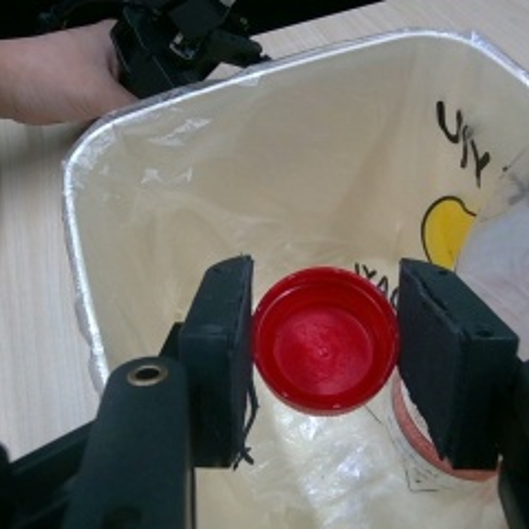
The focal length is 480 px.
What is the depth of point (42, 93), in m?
0.299
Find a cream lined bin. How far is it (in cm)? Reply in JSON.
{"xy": [82, 236], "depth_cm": 13.5}
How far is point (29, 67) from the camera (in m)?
0.293
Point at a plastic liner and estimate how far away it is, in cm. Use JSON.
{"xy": [148, 208], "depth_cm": 18.0}
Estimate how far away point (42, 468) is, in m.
0.063
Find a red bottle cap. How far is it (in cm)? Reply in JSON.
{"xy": [325, 353], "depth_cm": 10.0}
